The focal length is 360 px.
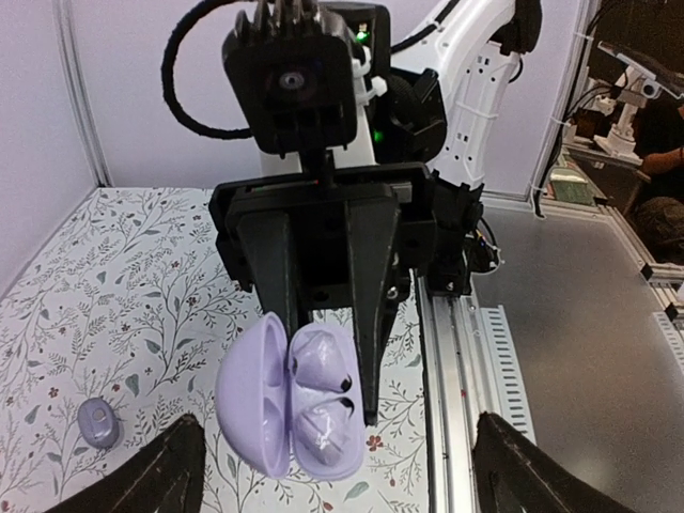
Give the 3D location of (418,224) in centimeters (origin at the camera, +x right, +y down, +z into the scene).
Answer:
(3.5, -1.2, 15.9)

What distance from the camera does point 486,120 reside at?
40.6 centimetres

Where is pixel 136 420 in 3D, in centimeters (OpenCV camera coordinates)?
(-23.5, 19.6, 34.7)

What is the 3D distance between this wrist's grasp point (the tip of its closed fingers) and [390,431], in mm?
312

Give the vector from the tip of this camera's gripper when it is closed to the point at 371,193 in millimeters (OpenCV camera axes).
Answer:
(12, -74, 48)

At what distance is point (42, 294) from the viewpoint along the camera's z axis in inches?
18.68

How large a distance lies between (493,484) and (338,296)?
115 millimetres

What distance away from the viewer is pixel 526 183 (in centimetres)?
72.1

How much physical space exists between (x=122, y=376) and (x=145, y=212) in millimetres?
373

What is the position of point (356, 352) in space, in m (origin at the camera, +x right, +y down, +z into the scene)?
(0.006, 0.032, 0.113)

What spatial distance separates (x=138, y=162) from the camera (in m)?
0.755

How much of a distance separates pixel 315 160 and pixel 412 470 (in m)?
0.332

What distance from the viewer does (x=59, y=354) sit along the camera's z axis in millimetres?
397

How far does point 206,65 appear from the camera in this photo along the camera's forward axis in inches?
23.90

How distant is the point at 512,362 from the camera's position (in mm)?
429

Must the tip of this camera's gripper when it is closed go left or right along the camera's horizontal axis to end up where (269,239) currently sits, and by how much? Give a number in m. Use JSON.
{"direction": "left", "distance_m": 0.026}

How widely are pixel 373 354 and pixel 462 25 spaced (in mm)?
293

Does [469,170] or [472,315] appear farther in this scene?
[472,315]

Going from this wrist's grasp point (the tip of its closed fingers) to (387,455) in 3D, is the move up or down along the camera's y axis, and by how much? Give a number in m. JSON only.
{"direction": "down", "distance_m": 0.163}

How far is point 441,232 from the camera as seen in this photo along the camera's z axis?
1.711 ft

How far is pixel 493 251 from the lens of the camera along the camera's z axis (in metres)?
0.591

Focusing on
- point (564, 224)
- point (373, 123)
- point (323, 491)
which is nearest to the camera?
point (373, 123)

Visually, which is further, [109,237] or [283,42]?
[109,237]

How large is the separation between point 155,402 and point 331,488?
225 mm

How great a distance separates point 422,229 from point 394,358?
1.023 ft

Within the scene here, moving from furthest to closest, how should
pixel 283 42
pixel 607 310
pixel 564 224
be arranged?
pixel 564 224
pixel 607 310
pixel 283 42

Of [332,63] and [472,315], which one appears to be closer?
[332,63]
